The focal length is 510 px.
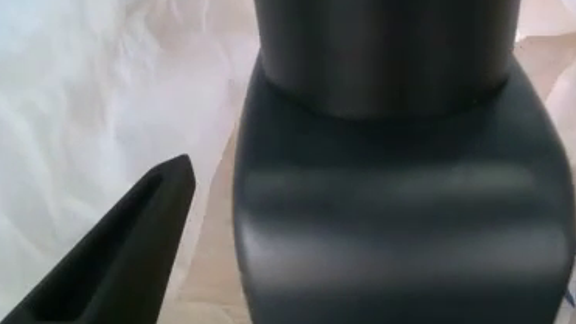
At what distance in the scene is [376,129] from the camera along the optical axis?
0.062 meters

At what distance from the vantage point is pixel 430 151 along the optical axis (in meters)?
0.059

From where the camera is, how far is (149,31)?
0.495 ft

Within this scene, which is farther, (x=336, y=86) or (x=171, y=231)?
(x=171, y=231)

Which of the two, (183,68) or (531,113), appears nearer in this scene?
(531,113)

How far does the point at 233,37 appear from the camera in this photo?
179 mm

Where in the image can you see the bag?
(50, 112)

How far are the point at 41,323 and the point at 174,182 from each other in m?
0.044

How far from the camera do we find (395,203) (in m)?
0.056

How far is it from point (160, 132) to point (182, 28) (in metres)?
0.033

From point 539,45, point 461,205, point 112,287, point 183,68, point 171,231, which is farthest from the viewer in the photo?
point 539,45

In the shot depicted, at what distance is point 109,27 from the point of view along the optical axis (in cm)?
13.9

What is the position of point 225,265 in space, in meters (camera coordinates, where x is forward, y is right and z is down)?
(0.179, -0.021, 0.036)

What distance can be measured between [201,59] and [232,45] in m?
0.018

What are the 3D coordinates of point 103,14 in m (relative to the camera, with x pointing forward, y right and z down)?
(0.137, -0.045, -0.037)

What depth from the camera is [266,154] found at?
0.208 feet

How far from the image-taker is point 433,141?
0.059 meters

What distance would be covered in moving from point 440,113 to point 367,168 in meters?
0.012
